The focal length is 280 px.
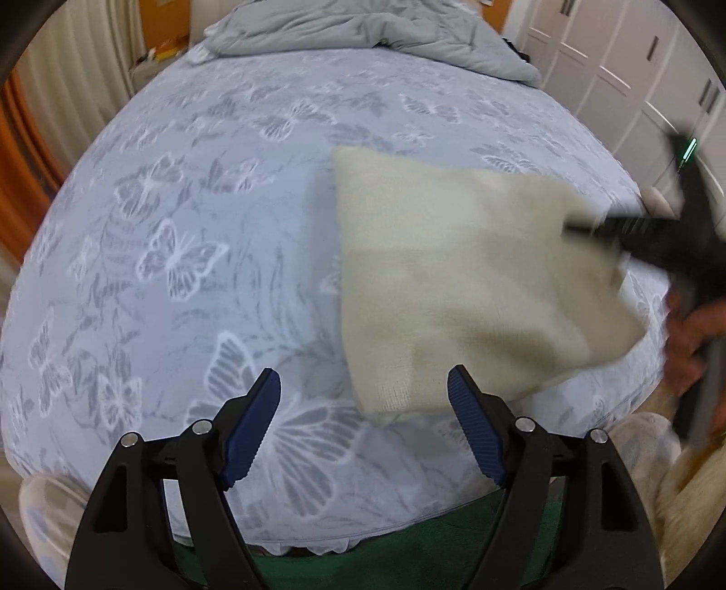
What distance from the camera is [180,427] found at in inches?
7.23

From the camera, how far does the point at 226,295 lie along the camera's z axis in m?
0.24

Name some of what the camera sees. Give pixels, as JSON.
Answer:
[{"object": "crumpled grey duvet", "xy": [363, 32]}, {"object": "cream knitted garment", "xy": [458, 282]}, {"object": "green floor strip", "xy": [408, 545]}]

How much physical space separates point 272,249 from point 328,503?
240 millimetres

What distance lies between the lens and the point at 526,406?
0.22 metres

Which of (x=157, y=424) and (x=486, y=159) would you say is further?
(x=486, y=159)

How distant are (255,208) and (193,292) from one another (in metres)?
0.12

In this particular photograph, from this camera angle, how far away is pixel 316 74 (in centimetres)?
53.1

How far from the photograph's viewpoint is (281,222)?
0.29 metres

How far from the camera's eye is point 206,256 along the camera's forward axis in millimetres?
260

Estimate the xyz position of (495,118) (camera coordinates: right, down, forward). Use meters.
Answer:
(0.317, -0.422, 0.510)

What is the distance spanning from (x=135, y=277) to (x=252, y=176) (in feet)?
0.63

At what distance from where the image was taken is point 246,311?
0.24 m

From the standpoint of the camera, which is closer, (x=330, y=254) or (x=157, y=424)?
(x=157, y=424)

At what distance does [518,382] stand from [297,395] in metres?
0.17

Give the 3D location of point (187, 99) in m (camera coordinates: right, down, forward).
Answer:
(-0.423, -0.479, 0.453)

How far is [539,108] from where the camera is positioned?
66.6 cm

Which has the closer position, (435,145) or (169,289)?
(169,289)
